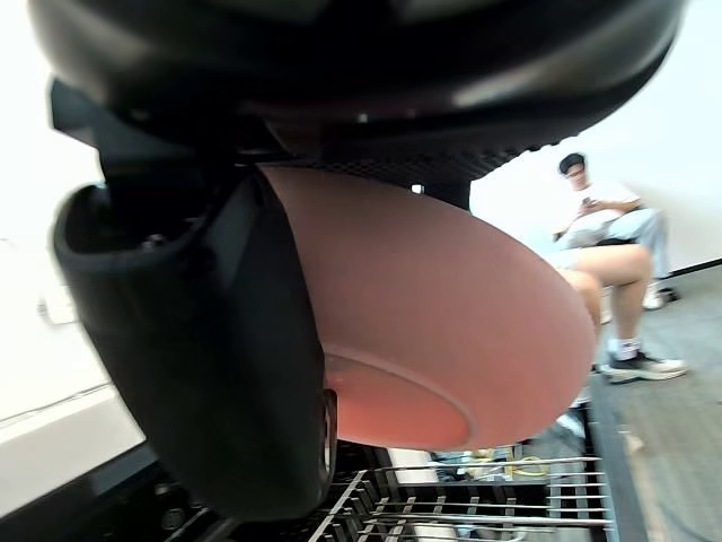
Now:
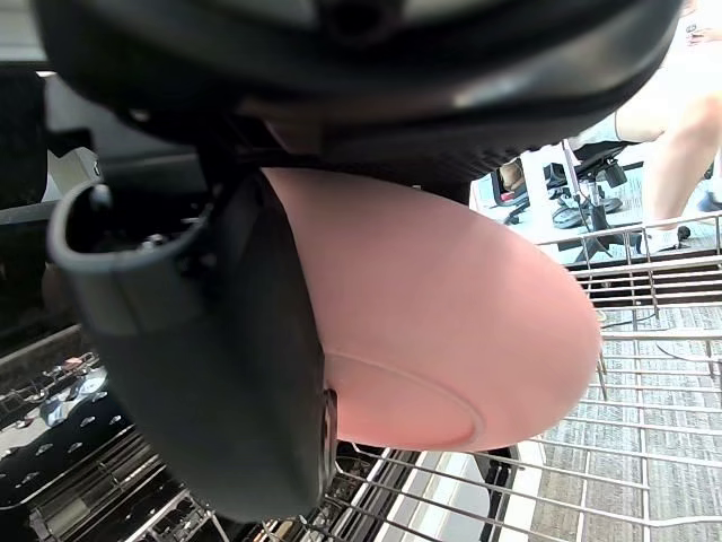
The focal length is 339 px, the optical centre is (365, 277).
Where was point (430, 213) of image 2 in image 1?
moved
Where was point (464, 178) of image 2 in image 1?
on the gripper
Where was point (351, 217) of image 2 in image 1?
moved
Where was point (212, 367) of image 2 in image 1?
on the gripper
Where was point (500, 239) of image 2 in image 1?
moved
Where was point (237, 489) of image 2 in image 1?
on the gripper
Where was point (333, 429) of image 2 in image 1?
on the gripper
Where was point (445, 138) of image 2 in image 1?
on the gripper
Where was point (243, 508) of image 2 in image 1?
on the gripper
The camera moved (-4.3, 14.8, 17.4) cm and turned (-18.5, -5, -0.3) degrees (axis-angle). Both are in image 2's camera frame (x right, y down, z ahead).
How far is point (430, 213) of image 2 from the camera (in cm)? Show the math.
Match in image 1: it moved, so can't triangulate
Estimated depth ≈ 8.2 cm
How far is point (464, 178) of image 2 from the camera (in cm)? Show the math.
Match in image 1: it moves with the camera, so can't triangulate
Estimated depth ≈ 8.3 cm
